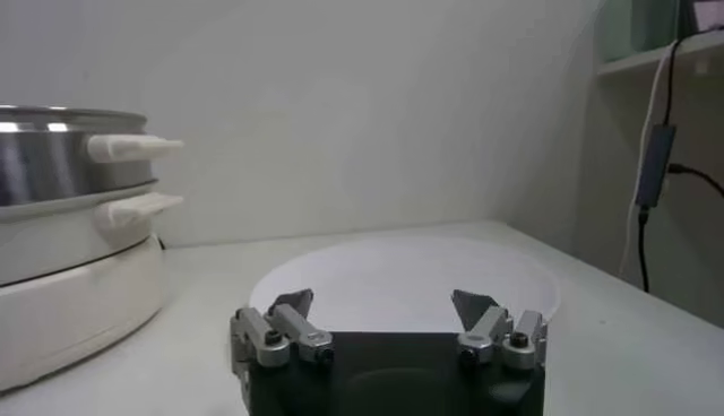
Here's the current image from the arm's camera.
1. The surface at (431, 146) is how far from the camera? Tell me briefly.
About 72.1 cm from the camera.
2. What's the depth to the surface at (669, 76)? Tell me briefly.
Close to 58.7 cm.
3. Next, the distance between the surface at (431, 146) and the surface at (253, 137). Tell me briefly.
Close to 33.6 cm.
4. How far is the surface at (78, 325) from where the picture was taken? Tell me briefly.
Maybe 31.5 cm.
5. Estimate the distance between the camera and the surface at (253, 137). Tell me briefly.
The depth is 68.2 cm.
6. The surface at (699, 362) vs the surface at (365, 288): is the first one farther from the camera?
No.
